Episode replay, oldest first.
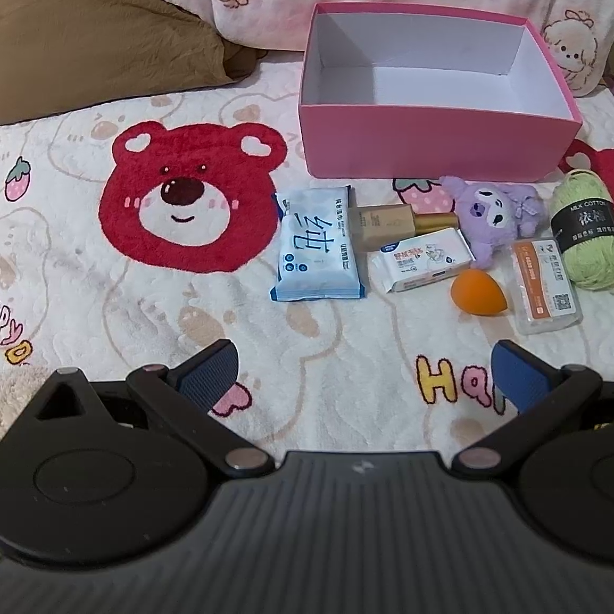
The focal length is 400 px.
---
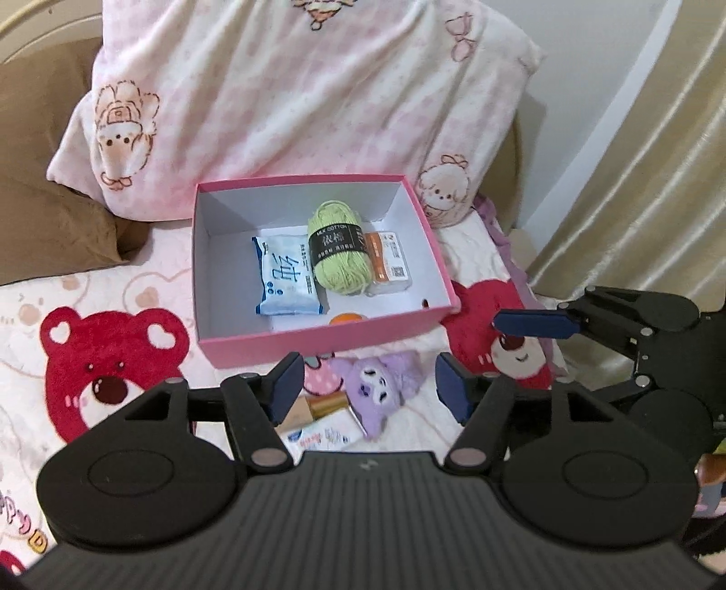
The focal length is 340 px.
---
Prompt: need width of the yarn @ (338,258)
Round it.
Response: 3 inches

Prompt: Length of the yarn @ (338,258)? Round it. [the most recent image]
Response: 5 inches

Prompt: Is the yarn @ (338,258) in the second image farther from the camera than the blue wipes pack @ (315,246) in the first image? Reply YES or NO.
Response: YES

